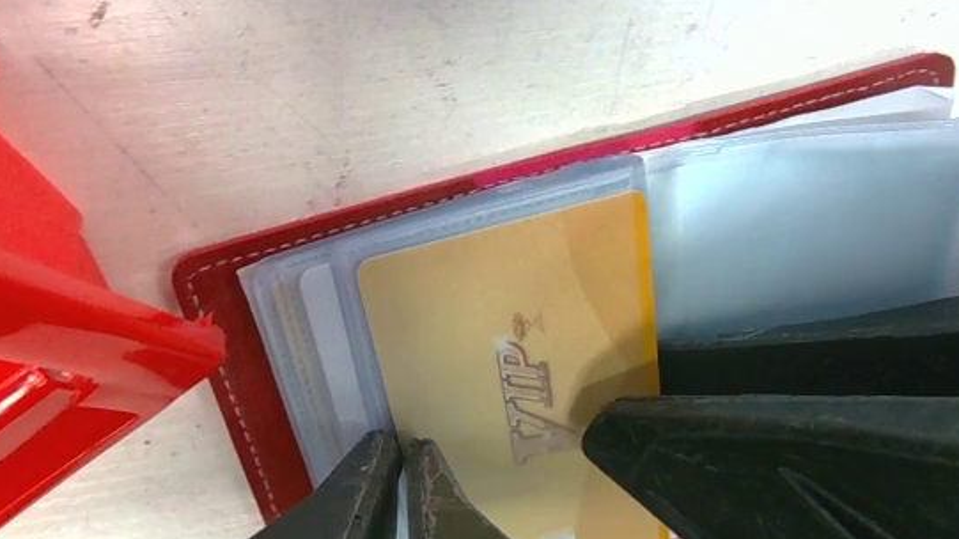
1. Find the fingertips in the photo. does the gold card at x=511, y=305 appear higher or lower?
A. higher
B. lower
A
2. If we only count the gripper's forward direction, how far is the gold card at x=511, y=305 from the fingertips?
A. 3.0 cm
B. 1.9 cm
B
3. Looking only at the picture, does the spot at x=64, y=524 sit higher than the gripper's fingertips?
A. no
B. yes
A
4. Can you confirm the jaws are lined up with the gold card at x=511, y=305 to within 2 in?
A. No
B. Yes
B
